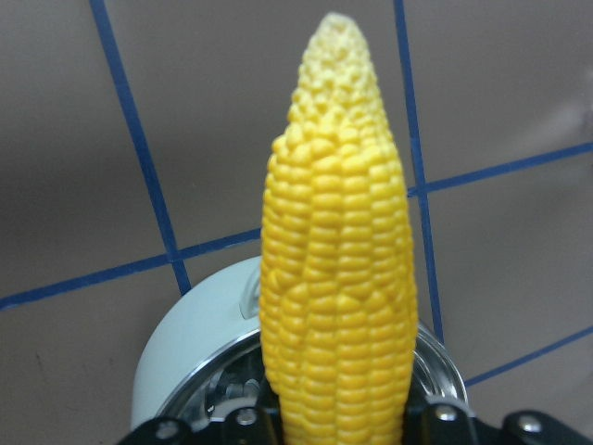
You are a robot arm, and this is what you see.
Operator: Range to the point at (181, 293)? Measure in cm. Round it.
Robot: 37 cm
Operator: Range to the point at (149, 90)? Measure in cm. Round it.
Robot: 33 cm
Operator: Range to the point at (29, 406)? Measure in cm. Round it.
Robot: 36 cm
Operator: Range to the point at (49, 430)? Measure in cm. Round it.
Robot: 37 cm
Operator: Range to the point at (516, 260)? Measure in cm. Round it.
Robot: 47 cm
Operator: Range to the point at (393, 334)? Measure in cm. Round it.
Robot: 11 cm
